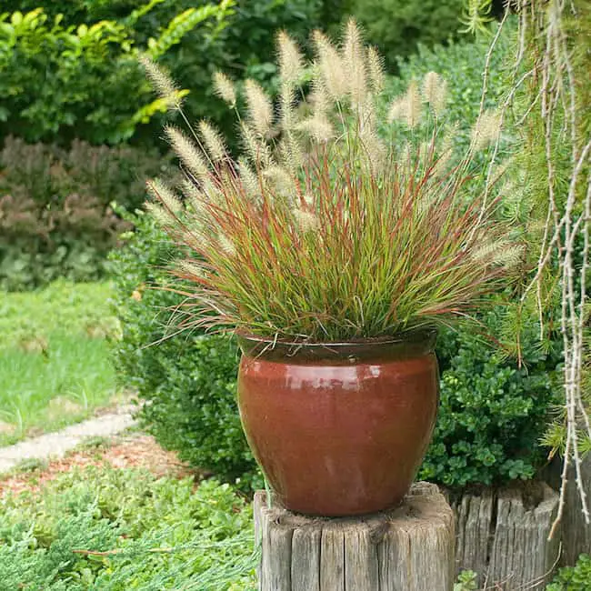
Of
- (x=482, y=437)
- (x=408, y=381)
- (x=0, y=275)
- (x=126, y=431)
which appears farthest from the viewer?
(x=0, y=275)

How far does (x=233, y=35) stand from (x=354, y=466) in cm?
816

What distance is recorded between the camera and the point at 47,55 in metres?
8.67

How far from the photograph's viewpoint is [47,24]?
30.0 ft

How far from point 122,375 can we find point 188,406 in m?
0.76

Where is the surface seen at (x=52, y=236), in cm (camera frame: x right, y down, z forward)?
(-234, -56, 831)

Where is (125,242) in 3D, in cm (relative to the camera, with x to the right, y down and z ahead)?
(-165, -52, 838)

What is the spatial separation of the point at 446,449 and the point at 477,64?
3.33 metres

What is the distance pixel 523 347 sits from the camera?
274 centimetres

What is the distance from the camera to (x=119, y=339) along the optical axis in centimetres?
425

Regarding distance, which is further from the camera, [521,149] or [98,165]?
[98,165]

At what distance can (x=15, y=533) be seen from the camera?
296 cm

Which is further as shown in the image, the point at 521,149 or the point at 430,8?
the point at 430,8

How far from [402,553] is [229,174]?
1017 millimetres

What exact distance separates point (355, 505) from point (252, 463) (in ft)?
5.24

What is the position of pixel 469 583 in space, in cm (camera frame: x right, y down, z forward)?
(54, 89, 268)

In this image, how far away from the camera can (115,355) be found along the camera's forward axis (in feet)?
13.2

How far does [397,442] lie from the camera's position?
6.60 feet

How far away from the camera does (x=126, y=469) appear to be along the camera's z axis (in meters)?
3.85

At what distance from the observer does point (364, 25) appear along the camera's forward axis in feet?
31.9

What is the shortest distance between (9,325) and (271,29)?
492 centimetres

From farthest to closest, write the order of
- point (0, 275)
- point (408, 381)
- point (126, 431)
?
point (0, 275) > point (126, 431) > point (408, 381)

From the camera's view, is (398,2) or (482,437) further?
(398,2)
